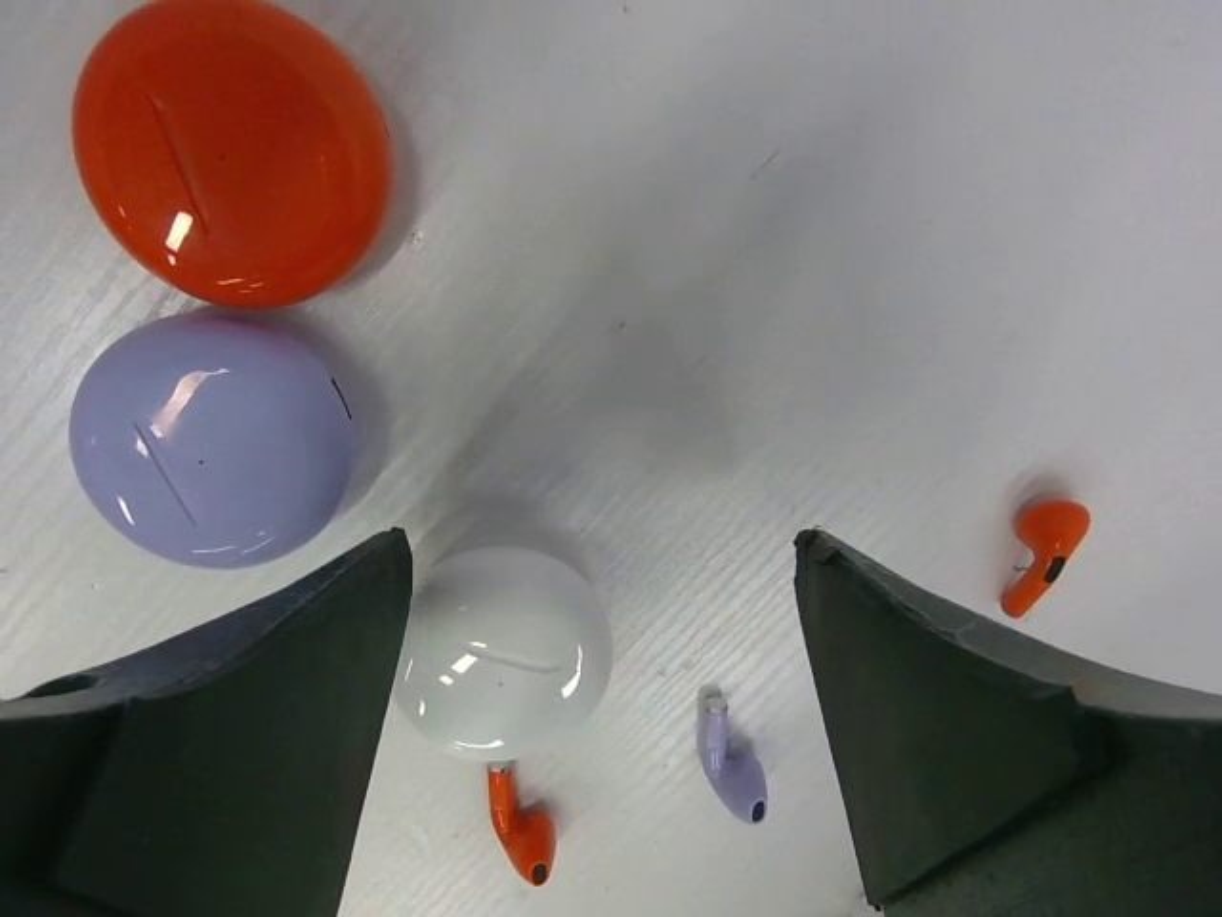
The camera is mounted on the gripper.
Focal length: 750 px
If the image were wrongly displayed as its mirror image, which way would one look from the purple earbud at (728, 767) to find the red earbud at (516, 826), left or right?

Right

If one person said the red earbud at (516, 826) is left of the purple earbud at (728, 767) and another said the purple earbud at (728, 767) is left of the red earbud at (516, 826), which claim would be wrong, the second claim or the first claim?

The second claim

